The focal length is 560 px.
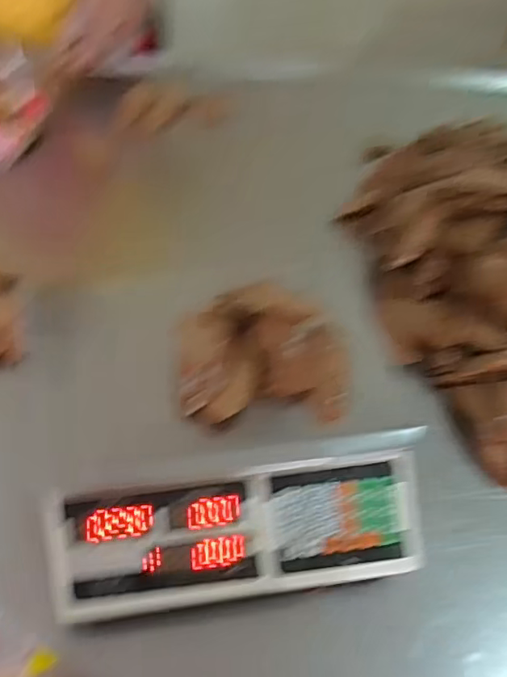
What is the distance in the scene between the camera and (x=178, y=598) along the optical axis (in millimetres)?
435

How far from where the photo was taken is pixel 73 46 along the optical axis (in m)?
0.95

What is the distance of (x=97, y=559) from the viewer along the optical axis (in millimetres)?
414

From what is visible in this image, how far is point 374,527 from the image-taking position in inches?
19.06

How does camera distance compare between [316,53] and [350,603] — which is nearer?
[350,603]

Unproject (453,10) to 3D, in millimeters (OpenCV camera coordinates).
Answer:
(495, -774, 2026)

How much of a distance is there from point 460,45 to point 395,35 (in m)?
0.19

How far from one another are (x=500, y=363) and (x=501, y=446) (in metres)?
0.09

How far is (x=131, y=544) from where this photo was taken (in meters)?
0.43

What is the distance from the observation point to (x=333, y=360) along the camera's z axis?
20.32 inches

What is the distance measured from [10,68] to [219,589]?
802 millimetres

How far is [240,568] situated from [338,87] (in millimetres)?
1032

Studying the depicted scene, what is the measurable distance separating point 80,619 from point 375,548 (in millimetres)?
265

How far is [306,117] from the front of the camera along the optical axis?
128.9cm

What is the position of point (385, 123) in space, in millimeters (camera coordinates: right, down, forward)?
(208, -318, 1221)

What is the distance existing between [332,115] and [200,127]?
1.023ft

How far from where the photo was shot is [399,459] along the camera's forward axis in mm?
510

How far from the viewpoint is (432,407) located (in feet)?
2.17

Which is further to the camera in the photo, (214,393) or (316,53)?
(316,53)

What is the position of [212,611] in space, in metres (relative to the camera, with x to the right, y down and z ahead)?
(-0.035, 0.247, 0.451)
